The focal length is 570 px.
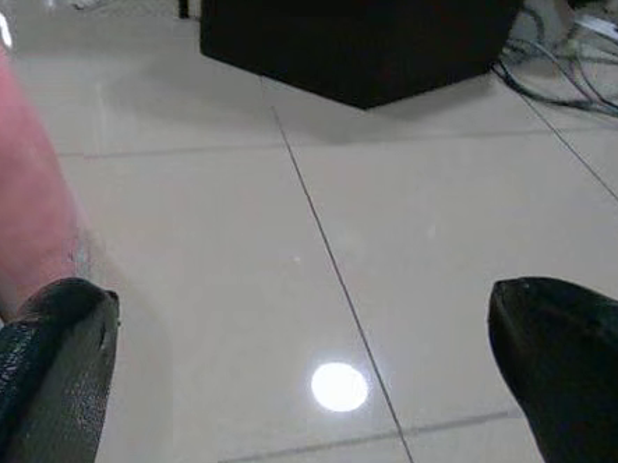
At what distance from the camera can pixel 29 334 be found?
6.9 centimetres

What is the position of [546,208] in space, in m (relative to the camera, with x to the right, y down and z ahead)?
(0.367, -0.034, 0.913)

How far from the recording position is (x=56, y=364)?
67 mm

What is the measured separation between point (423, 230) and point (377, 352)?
0.228 m

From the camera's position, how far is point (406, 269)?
800mm

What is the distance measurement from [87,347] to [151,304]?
64.4cm

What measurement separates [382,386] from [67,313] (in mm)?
629

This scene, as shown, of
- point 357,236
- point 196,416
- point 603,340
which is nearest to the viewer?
point 603,340

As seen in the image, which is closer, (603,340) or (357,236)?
(603,340)

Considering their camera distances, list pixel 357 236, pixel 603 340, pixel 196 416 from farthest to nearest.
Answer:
1. pixel 357 236
2. pixel 196 416
3. pixel 603 340

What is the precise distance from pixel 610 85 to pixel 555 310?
1.308 m

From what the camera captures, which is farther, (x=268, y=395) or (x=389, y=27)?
(x=389, y=27)

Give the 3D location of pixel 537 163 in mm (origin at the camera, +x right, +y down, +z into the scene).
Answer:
(384, -113, 992)

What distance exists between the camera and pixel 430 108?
3.520 feet

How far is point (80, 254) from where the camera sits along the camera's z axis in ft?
2.333

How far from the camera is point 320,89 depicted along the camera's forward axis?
1051 millimetres

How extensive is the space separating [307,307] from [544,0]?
2.809ft

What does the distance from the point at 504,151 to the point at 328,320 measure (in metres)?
0.485

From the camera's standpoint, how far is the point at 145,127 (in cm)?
92.8

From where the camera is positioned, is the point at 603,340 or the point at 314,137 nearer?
the point at 603,340

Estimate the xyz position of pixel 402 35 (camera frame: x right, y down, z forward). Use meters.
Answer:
(0.152, -0.322, 0.960)

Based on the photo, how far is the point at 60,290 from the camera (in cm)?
8.5

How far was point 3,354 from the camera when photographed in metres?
0.065
